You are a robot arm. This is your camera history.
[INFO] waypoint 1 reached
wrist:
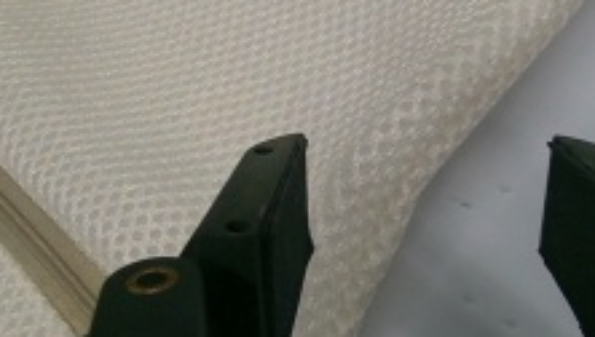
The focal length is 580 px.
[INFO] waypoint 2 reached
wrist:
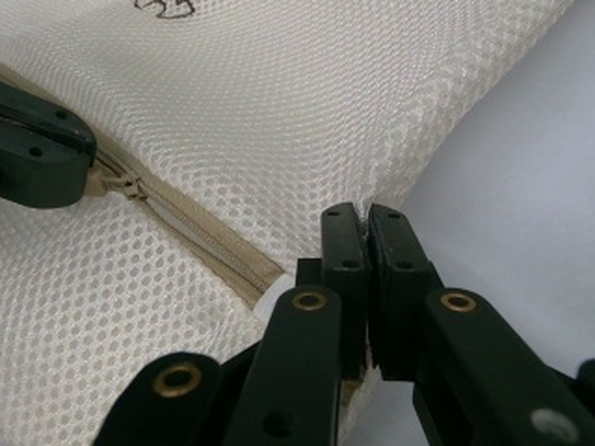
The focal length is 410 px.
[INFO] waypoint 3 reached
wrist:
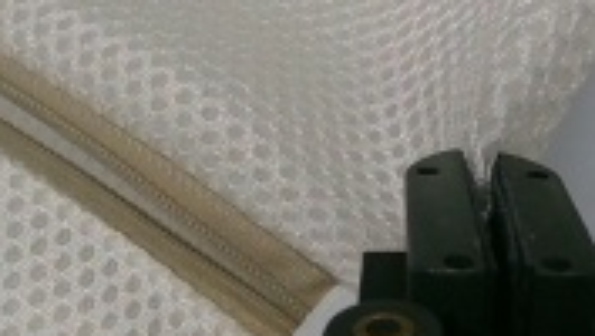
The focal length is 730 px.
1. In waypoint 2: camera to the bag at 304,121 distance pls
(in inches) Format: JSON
{"result_in": 6.3}
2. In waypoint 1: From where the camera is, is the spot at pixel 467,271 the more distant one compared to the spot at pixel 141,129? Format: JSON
{"result": false}
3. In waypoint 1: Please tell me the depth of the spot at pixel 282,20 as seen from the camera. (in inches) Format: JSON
{"result_in": 7.0}
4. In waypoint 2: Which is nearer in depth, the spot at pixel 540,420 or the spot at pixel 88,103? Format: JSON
{"result": "spot at pixel 540,420"}
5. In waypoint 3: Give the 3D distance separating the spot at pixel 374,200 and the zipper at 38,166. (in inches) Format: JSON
{"result_in": 2.0}
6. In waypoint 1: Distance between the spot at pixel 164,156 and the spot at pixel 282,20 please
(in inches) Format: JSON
{"result_in": 2.1}
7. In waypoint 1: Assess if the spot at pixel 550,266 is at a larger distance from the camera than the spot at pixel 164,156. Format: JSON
{"result": false}
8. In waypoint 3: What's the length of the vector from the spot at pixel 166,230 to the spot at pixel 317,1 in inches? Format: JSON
{"result_in": 2.2}
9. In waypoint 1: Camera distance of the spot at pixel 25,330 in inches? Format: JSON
{"result_in": 5.9}
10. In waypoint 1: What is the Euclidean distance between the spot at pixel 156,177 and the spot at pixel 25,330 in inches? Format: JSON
{"result_in": 1.9}
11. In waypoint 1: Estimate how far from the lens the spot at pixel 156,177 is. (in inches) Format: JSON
{"result_in": 6.4}
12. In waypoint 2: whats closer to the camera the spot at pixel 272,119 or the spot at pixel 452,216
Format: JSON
{"result": "spot at pixel 452,216"}
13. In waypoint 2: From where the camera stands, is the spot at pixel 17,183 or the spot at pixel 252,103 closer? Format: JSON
{"result": "spot at pixel 17,183"}
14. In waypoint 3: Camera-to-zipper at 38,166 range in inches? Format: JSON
{"result_in": 4.6}
